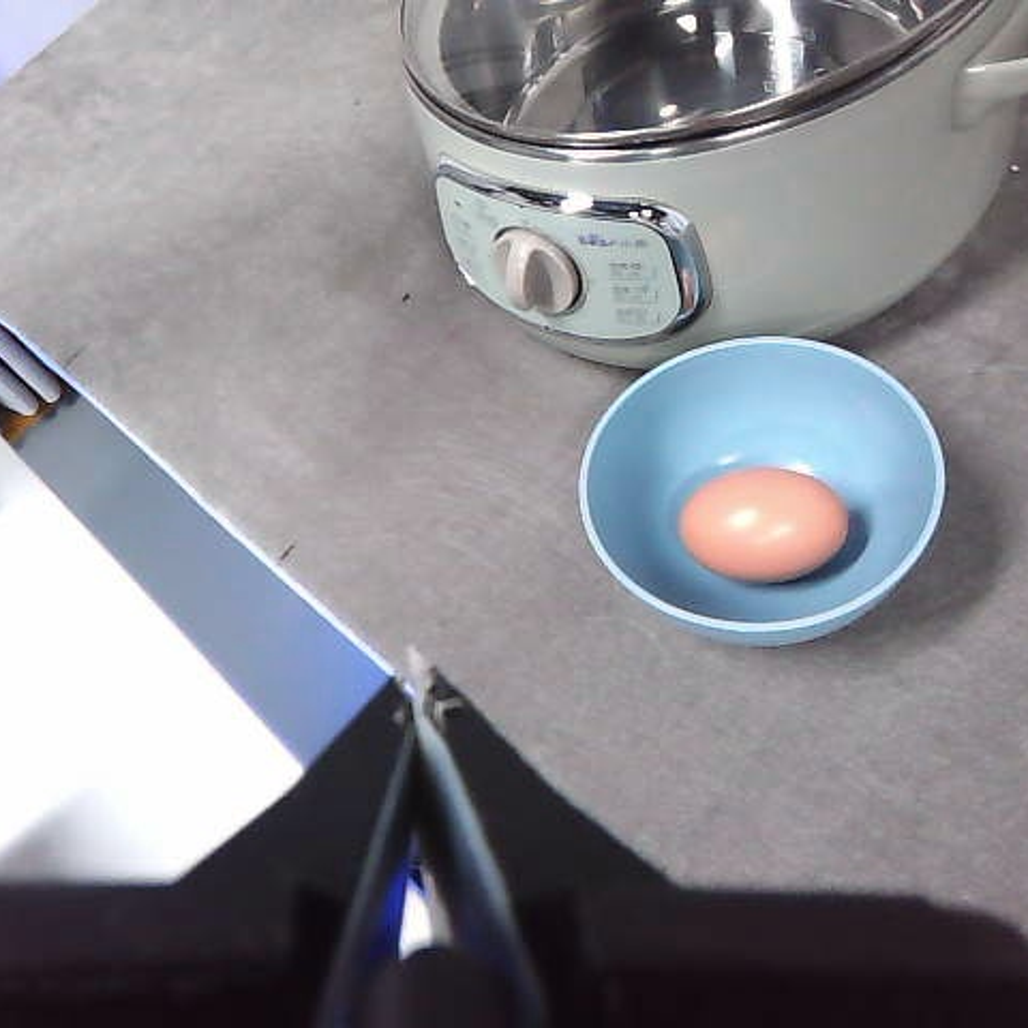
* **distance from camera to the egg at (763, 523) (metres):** 0.348
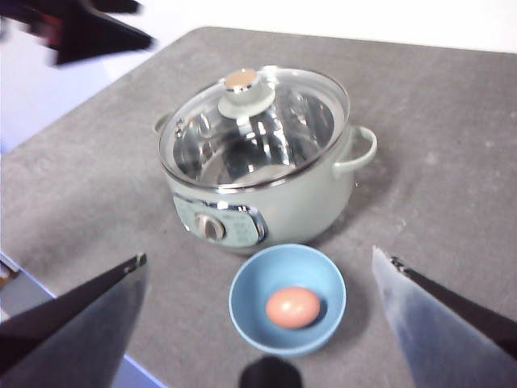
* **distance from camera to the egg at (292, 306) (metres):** 0.379
